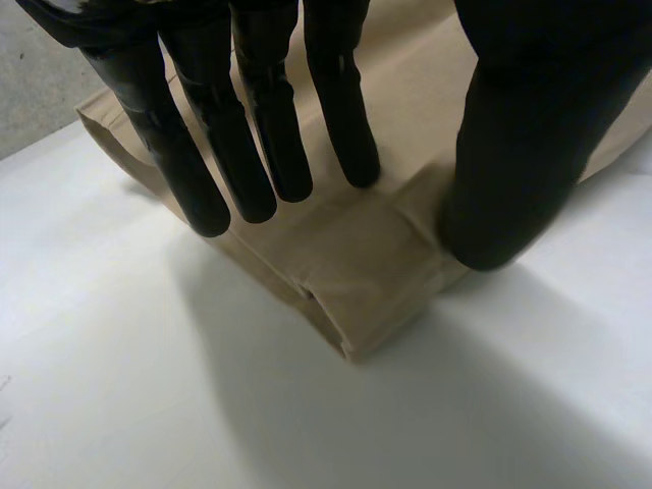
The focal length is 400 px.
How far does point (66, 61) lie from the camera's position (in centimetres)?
57.6

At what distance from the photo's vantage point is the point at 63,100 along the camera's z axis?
0.593 metres

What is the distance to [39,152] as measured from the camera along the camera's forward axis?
524 millimetres
